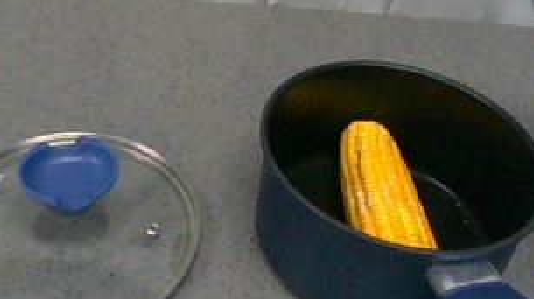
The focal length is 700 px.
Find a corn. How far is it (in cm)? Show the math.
Pixel: (379, 191)
Opposite edges: (345, 204), (412, 178)
Apparent size = √((412 - 345)² + (204 - 178)²) = 72 px
Physical size ≈ 4.6 cm
Depth = focal length · physical size / apparent size = 700 · 4.6 / 72 = 44.7 cm
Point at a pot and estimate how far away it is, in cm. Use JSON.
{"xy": [480, 173], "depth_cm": 46.9}
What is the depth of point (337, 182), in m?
0.500
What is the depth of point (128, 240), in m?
0.453
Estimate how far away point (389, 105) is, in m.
0.498
